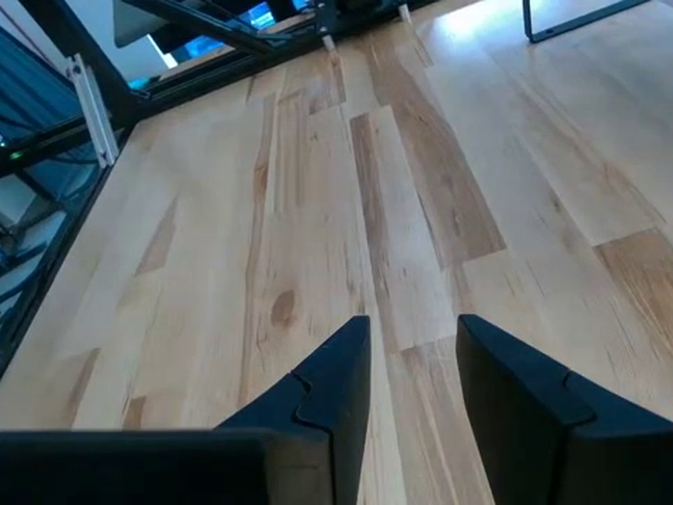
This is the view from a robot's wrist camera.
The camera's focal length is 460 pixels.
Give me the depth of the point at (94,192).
approximately 57.0cm
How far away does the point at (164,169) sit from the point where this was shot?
approximately 54.3cm
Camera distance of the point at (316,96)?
approximately 52.7cm
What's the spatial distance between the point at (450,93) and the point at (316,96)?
approximately 17.0cm
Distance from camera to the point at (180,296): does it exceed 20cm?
yes
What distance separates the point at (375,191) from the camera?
approximately 36.6cm
